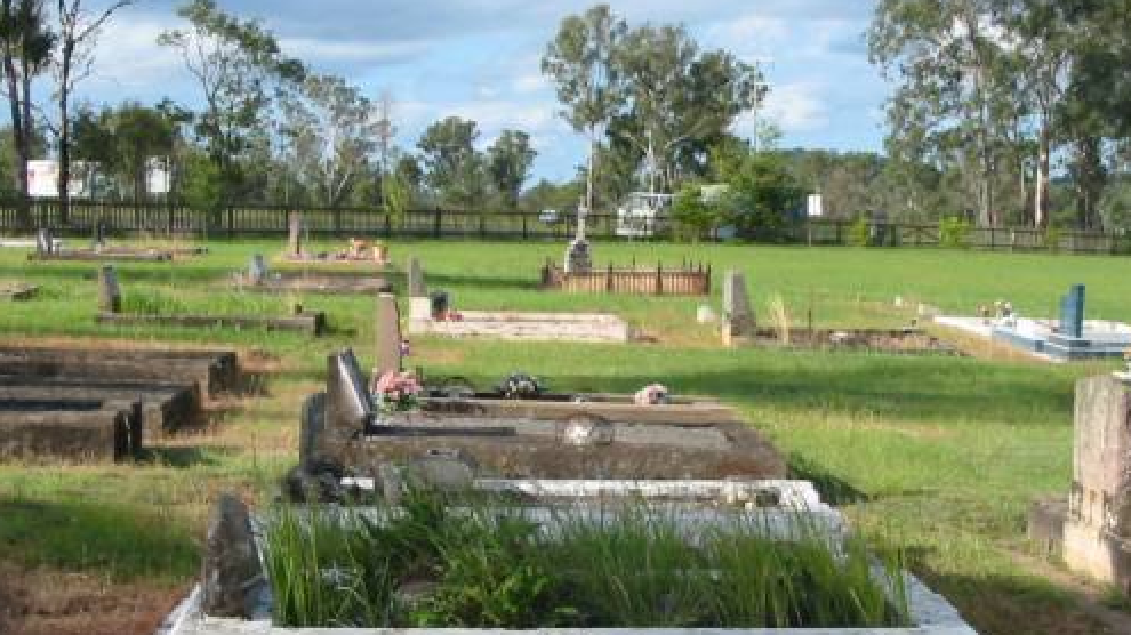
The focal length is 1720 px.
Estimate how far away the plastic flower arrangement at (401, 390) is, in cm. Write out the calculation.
Endpoints: (374, 389), (423, 389)
True span ~ 31.5 cm
Span in pixels = 423 - 374 = 49 px
Depth = focal length * true span / span in pixels = 1720 * 31.5 / 49 = 1105.7 cm
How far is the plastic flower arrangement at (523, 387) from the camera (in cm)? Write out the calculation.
Endpoints: (498, 389), (543, 387)
True span ~ 32.2 cm
Span in pixels = sqrt((543 - 498)**2 + (389 - 387)**2) = 45 px
Depth = focal length * true span / span in pixels = 1720 * 32.2 / 45 = 1230.8 cm
